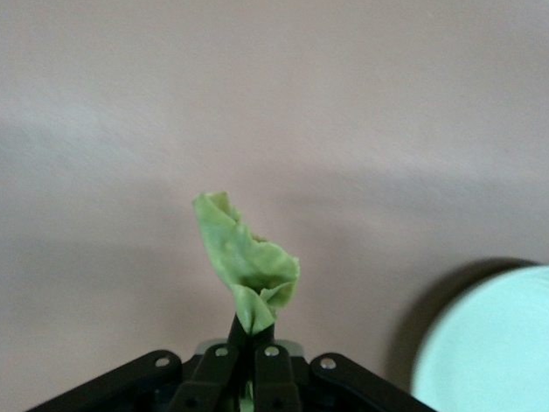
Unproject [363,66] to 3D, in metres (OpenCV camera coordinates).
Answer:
(0.066, -0.103, 0.251)

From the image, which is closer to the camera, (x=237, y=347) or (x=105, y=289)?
(x=237, y=347)

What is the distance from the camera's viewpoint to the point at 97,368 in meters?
0.26

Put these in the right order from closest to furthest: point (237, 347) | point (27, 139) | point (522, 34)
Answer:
point (237, 347)
point (27, 139)
point (522, 34)

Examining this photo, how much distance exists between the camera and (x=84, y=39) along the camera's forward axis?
0.762 ft

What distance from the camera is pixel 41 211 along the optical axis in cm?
24.3

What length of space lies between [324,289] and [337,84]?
15.8 centimetres

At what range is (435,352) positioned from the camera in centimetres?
27.0

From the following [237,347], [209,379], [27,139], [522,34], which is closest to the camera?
[209,379]

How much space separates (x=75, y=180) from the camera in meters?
0.24

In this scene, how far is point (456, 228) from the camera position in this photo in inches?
10.74

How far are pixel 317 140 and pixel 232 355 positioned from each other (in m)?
0.18

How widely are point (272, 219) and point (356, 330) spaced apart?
11.6 cm

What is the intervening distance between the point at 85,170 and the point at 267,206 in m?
0.13

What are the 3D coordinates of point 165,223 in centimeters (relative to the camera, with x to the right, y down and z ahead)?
(-8.1, 1.3, 25.3)

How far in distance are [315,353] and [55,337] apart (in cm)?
20.2

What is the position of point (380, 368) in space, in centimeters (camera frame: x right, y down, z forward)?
(9.0, 13.7, 28.3)

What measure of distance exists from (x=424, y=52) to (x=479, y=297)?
0.20 meters

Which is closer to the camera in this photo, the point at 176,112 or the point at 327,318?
the point at 176,112

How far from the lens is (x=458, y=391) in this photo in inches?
11.13

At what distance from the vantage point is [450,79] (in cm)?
25.7

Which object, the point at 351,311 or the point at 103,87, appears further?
the point at 351,311

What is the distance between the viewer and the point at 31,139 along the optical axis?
23.7 centimetres
